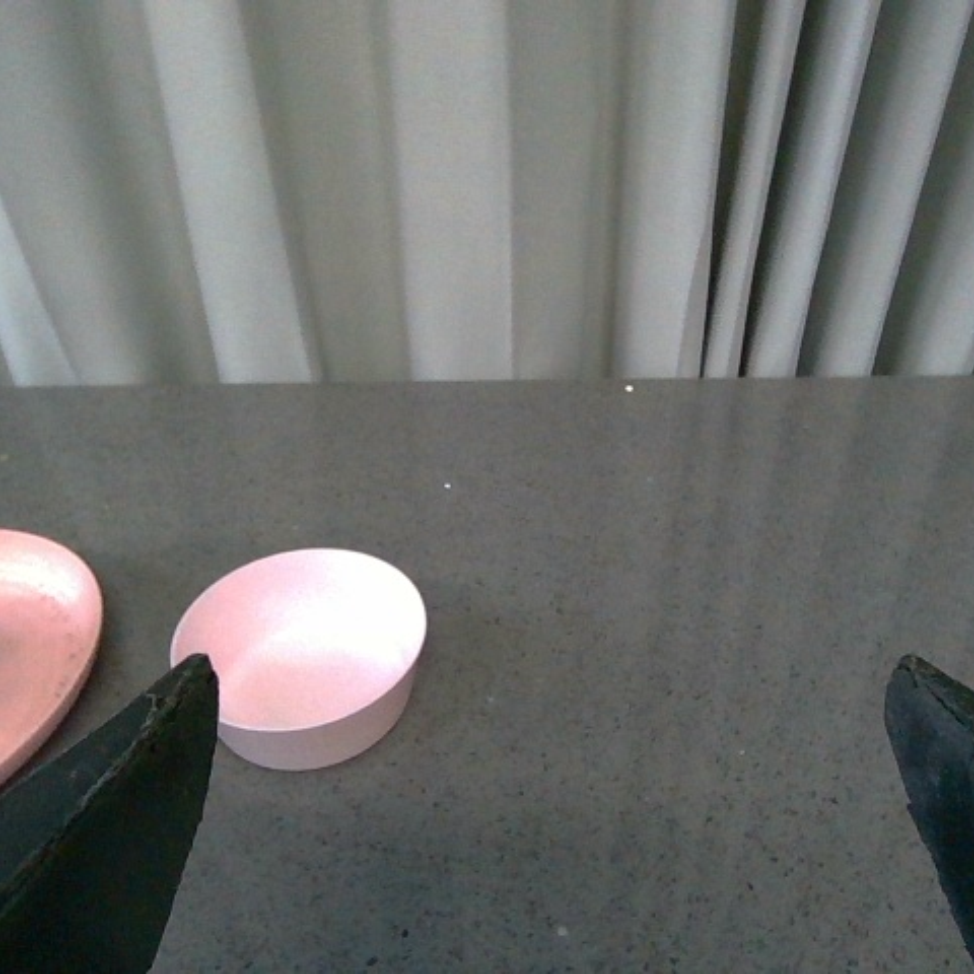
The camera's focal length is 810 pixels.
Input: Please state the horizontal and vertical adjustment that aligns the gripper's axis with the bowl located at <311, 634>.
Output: In gripper coordinates, pointing the fingers straight at the bowl located at <311, 634> calls for a shift of 11 cm left and 22 cm down.
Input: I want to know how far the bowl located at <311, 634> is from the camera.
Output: The bowl located at <311, 634> appears at a camera distance of 45 cm.
